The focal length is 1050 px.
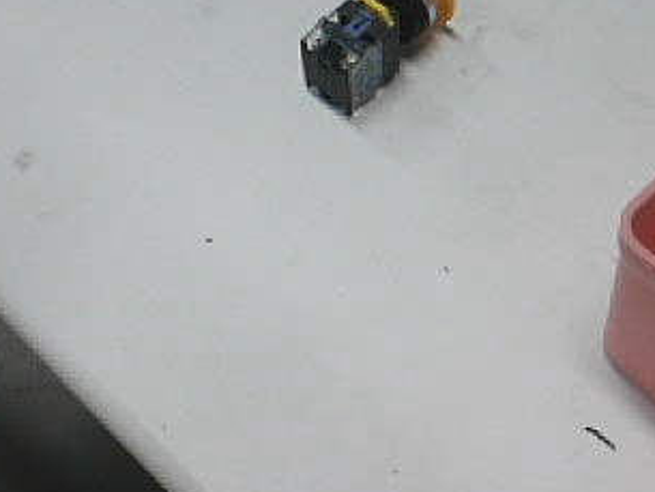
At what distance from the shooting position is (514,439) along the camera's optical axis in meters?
0.428

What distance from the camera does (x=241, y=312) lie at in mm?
463

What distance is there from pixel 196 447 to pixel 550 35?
0.269m

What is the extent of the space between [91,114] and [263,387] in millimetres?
162

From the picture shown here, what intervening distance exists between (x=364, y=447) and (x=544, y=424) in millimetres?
76

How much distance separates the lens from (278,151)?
0.504m

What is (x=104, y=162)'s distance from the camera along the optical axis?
503 millimetres

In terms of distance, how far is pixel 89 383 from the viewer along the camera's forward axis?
450mm

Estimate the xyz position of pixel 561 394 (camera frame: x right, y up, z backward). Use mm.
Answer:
(99, -62, -436)

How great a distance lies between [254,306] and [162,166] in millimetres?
85

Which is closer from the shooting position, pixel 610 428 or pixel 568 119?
pixel 610 428

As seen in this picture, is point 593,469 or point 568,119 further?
point 568,119

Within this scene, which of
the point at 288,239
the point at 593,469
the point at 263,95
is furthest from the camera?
the point at 263,95

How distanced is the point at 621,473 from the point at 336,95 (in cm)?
21.8

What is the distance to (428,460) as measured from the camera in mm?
425

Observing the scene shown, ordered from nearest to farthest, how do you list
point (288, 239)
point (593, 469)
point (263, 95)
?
point (593, 469) < point (288, 239) < point (263, 95)

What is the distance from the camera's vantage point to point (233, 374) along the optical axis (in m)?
0.448

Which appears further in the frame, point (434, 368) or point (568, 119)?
point (568, 119)

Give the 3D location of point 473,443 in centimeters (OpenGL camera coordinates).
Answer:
(6.0, -8.1, -42.8)

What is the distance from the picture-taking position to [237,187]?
0.494m

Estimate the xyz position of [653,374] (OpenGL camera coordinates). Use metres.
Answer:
(0.131, -0.051, -0.412)

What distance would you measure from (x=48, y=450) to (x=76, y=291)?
0.780 meters

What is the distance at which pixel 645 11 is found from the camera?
1.762 feet
